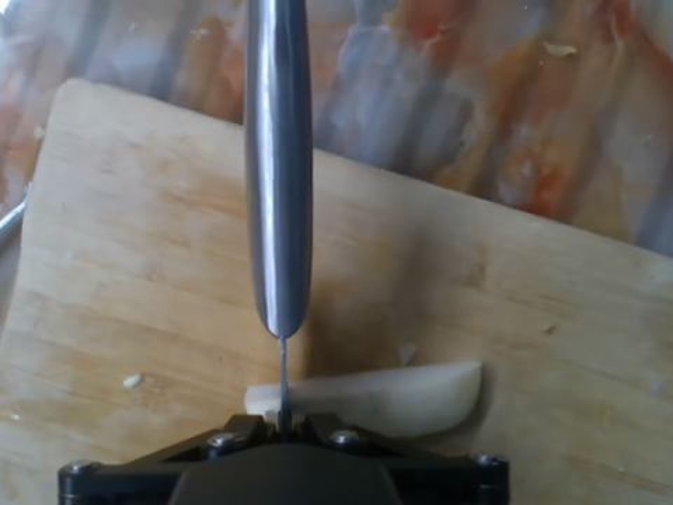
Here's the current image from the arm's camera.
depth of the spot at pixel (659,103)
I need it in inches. 11.9
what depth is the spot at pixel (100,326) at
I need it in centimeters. 28.1
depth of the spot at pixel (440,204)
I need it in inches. 11.2
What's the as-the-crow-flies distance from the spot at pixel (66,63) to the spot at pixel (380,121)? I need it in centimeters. 14.9
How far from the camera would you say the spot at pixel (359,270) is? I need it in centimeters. 28.4
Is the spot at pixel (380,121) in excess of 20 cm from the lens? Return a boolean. true
